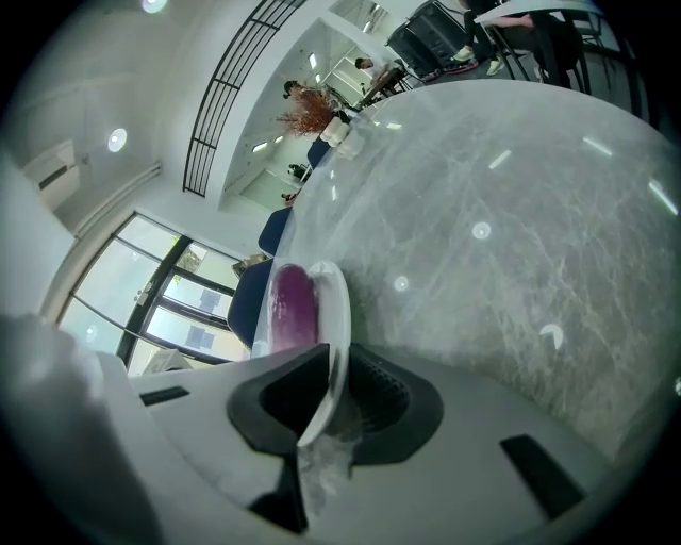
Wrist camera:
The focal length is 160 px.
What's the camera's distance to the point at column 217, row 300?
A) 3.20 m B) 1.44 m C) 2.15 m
A
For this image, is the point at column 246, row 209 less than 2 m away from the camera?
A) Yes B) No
B
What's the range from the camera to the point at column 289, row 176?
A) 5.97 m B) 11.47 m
A
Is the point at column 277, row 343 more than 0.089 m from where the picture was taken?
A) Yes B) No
A
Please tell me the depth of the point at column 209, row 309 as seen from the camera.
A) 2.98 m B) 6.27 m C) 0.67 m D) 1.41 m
A
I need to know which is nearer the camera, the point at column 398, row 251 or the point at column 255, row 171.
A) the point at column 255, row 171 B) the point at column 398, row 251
B
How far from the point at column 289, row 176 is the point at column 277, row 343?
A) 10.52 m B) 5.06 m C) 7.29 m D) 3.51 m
C
